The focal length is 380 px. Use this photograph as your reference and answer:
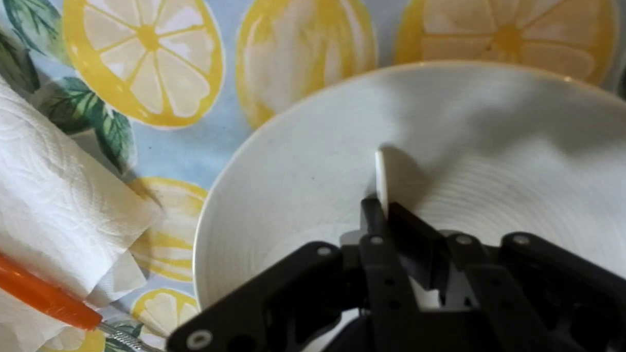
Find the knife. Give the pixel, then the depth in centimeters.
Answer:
(381, 178), 15.9 centimeters

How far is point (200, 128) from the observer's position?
0.182 meters

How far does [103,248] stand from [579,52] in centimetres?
23.9

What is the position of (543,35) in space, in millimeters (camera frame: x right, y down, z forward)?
(82, -50, 133)

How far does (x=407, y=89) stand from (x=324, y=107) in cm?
3.3

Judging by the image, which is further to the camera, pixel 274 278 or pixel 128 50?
pixel 128 50

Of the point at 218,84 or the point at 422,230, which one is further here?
the point at 218,84

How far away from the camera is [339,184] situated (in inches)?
6.83

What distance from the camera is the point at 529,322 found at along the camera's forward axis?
0.081 meters

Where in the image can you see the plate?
(275, 196)

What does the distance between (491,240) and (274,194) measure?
0.099 m

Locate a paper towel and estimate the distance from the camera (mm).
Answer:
[55,186], 203 mm

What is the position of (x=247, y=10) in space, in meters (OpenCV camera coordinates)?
(-0.026, -0.067, 0.154)

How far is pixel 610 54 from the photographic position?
0.131m

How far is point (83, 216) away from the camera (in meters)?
0.204

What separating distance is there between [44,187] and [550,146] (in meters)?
0.243

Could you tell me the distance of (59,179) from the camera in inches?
7.89

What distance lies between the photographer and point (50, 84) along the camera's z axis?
19.3 centimetres

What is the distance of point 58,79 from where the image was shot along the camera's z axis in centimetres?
19.0

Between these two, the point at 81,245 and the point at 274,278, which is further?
the point at 81,245
